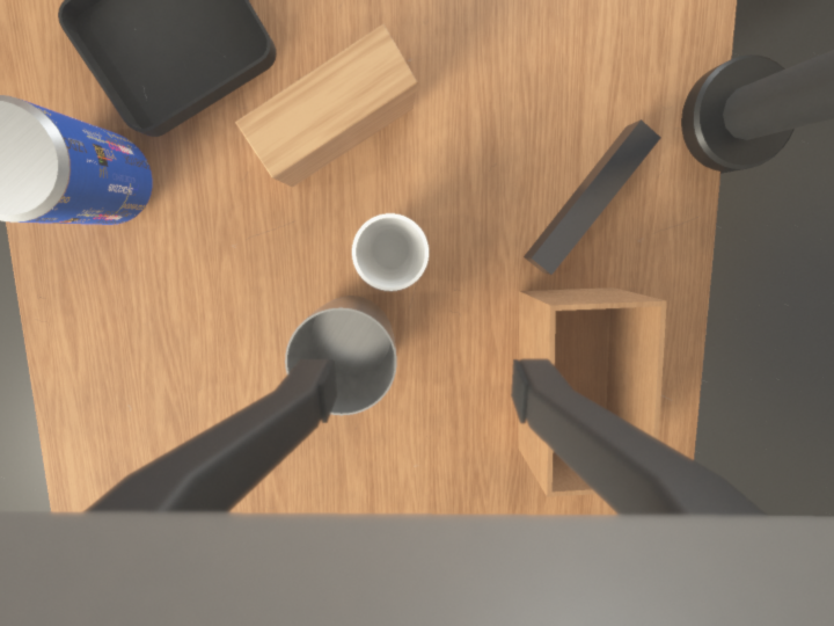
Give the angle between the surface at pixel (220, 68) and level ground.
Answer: 0 deg.
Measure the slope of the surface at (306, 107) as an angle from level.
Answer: 0 deg.
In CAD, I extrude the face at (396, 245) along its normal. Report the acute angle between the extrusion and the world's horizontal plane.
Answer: 90 deg.
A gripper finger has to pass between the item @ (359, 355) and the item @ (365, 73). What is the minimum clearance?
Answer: 0.097 m.
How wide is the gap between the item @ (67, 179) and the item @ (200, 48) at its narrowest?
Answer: 0.011 m.
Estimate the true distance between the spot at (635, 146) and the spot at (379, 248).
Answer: 0.226 m.
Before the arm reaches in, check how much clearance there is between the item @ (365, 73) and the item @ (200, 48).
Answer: 0.043 m.
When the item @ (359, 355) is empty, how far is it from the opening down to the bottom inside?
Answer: 0.083 m.
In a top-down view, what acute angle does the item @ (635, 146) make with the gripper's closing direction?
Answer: 52 deg.
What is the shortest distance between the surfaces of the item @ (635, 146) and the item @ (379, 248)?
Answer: 0.094 m.
